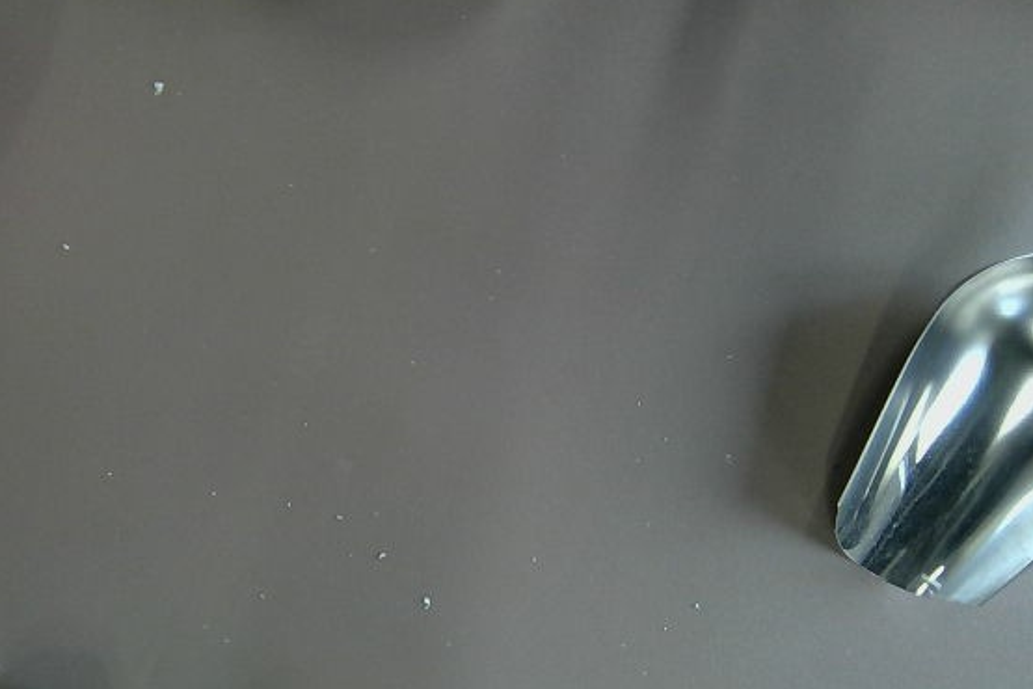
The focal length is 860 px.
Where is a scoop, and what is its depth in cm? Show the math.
Pixel: (952, 501)
Opposite edges: (951, 293), (951, 600)
Size in pixels = 600 - 293 = 307 px
True size ≈ 12.2 cm
Depth = focal length · true size / size in pixels = 860 · 12.2 / 307 = 34.2 cm
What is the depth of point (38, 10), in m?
0.39
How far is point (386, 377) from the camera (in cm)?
37.2
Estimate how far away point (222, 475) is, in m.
0.37
